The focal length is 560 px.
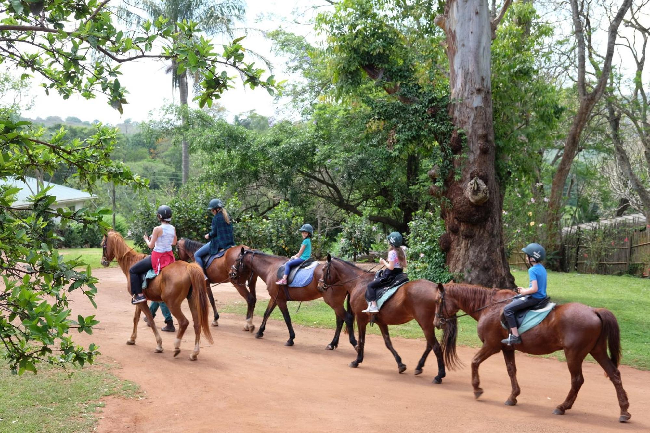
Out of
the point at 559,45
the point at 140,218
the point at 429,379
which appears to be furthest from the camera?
the point at 559,45

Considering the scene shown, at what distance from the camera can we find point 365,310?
9312mm

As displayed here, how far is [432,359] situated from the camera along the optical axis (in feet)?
32.7

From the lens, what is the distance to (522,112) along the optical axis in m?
17.2

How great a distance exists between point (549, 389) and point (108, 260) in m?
8.22

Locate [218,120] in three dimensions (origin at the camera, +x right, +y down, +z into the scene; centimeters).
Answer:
(-456, -412, 2409)

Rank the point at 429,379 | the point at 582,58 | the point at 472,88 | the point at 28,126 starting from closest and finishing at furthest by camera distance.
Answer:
the point at 28,126, the point at 429,379, the point at 472,88, the point at 582,58

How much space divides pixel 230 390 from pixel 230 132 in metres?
16.4

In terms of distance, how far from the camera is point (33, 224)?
3.85 m

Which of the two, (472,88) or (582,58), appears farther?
(582,58)

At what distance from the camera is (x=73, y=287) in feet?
12.4

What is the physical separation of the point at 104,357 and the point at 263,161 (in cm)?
1501

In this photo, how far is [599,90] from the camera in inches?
846

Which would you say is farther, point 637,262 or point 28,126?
point 637,262

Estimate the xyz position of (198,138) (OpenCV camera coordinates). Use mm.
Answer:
(-5263, -3265, 23500)

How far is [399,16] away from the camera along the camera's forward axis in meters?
16.6

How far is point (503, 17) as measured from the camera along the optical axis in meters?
17.4

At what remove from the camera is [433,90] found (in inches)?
636

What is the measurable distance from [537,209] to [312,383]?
59.5 feet

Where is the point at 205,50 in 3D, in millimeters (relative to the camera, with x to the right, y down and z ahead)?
(-896, -1246, 4230)

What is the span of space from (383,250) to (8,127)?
2075 centimetres

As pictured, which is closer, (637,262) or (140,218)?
(140,218)

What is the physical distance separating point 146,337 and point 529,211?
656 inches
